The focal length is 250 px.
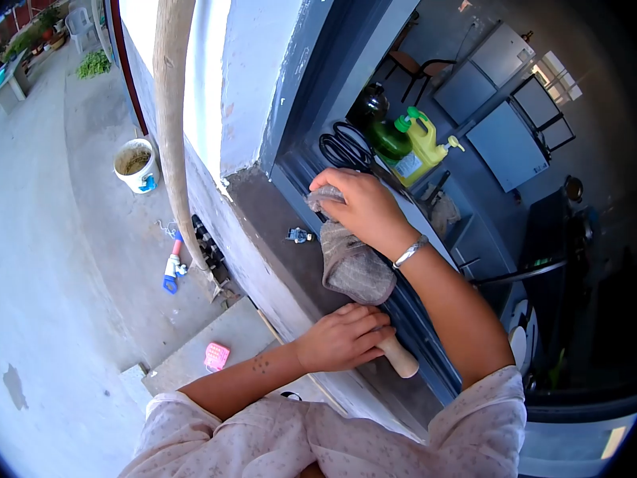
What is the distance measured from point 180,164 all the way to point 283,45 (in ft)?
0.705

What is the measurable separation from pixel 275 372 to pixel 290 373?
2.3cm

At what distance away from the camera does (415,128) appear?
1.863ft

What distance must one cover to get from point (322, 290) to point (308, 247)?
6.9 centimetres

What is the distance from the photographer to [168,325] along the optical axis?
1089 mm

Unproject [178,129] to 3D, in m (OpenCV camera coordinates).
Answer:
(-0.169, -0.133, 0.240)

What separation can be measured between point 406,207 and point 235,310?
3.257 feet

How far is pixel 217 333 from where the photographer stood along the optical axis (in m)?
1.049

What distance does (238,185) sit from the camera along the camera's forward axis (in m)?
0.378

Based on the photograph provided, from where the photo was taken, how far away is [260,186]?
393mm

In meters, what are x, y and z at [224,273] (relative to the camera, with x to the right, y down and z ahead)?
(-0.520, 0.194, 1.294)

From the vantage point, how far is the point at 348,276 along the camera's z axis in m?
0.345

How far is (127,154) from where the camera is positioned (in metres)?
1.128

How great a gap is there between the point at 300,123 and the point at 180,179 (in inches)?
8.00

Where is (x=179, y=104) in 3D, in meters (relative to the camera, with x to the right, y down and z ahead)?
(-0.151, -0.148, 0.209)

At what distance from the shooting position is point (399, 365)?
344 mm

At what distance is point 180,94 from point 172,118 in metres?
0.032

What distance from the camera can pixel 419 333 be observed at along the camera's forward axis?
14.31 inches
